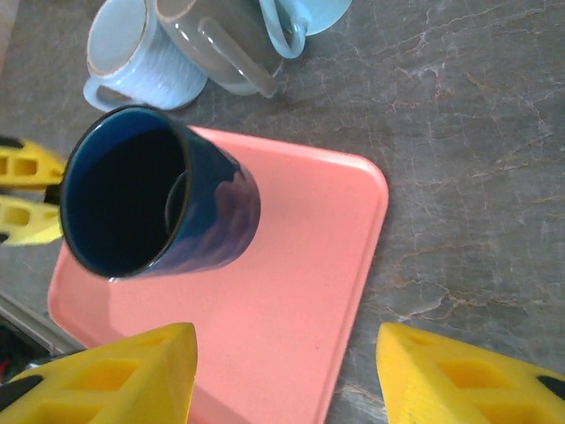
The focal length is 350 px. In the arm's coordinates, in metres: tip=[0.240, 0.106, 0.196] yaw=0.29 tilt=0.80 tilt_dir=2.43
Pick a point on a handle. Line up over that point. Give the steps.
Handle: pixel (221, 40)
Going straight down, the gripper lands at: (408, 300)
Error right in the picture ~ -0.114 m
Error up in the picture ~ 0.200 m
Picture right, in the arm's axes = (cos(yaw), sin(yaw)) = (cos(0.29), sin(0.29)) = (0.958, 0.286)
Picture up, in the arm's axes = (-sin(yaw), cos(yaw)) = (-0.286, 0.958)
Move = error right * picture right + error up * picture up = -0.114 * (0.958, 0.286) + 0.200 * (-0.286, 0.958) = (-0.166, 0.159) m
New position = tip + move = (0.240, 0.106) + (-0.166, 0.159) = (0.074, 0.265) m
Length of the move = sqrt((-0.166)**2 + 0.159**2) = 0.230 m
Lined up before moving (within 0.02 m)? 0.230 >= 0.02, so no
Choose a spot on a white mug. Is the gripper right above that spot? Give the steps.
White mug: pixel (134, 61)
Going straight down, the gripper lands at: (408, 300)
Error right in the picture ~ -0.207 m
Error up in the picture ~ 0.207 m
Picture right, in the arm's axes = (cos(yaw), sin(yaw)) = (cos(0.29), sin(0.29)) = (0.958, 0.286)
Picture up, in the arm's axes = (-sin(yaw), cos(yaw)) = (-0.286, 0.958)
Move = error right * picture right + error up * picture up = -0.207 * (0.958, 0.286) + 0.207 * (-0.286, 0.958) = (-0.258, 0.139) m
New position = tip + move = (0.240, 0.106) + (-0.258, 0.139) = (-0.018, 0.245) m
Length of the move = sqrt((-0.258)**2 + 0.139**2) = 0.293 m
Lined up (within 0.02 m)? 0.293 >= 0.02, so no
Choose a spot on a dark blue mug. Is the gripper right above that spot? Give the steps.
Dark blue mug: pixel (157, 202)
Going straight down, the gripper lands at: (408, 300)
Error right in the picture ~ -0.147 m
Error up in the picture ~ 0.068 m
Picture right, in the arm's axes = (cos(yaw), sin(yaw)) = (cos(0.29), sin(0.29)) = (0.958, 0.286)
Picture up, in the arm's axes = (-sin(yaw), cos(yaw)) = (-0.286, 0.958)
Move = error right * picture right + error up * picture up = -0.147 * (0.958, 0.286) + 0.068 * (-0.286, 0.958) = (-0.160, 0.023) m
New position = tip + move = (0.240, 0.106) + (-0.160, 0.023) = (0.080, 0.129) m
Length of the move = sqrt((-0.160)**2 + 0.023**2) = 0.162 m
Lined up (within 0.02 m)? 0.162 >= 0.02, so no
